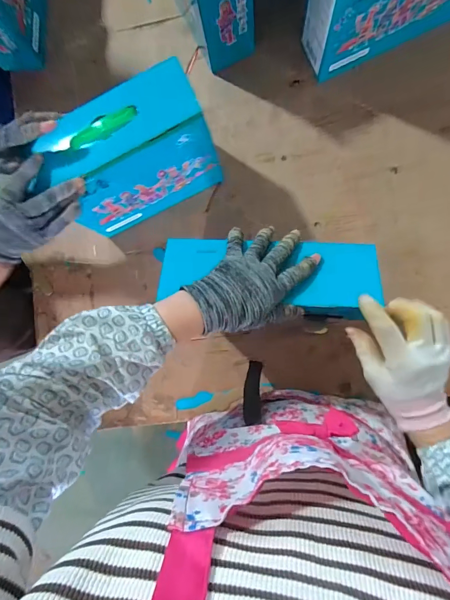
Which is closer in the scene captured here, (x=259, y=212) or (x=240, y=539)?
(x=240, y=539)

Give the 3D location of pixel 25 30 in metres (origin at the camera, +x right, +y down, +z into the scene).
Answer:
(-0.398, -0.536, 0.682)

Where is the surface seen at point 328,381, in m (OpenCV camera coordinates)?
(0.196, 0.154, 0.650)

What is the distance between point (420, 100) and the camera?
664mm

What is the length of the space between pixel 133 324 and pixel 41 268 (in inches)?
20.10

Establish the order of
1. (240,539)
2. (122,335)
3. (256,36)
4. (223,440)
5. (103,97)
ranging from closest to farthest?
(240,539) < (122,335) < (223,440) < (103,97) < (256,36)

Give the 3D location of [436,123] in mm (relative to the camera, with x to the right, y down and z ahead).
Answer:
(410, -343, 666)

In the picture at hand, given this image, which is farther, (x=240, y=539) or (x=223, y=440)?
(x=223, y=440)

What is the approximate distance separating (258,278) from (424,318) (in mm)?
171

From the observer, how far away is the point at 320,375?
2.145 ft

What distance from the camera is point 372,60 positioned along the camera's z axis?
641mm

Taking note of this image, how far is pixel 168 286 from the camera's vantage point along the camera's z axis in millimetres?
425

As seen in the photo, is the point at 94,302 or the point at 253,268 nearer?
the point at 253,268

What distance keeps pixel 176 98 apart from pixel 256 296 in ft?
0.998

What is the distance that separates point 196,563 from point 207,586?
1.3cm

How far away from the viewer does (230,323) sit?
1.203ft

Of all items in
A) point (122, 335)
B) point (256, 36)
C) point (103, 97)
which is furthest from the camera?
point (256, 36)

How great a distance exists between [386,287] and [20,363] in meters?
0.583

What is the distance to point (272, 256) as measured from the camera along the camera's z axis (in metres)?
0.405

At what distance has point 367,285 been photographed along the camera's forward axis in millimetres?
396

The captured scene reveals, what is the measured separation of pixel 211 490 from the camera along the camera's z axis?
0.247 meters

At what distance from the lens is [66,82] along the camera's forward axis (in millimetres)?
719

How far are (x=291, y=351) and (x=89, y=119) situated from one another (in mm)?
508
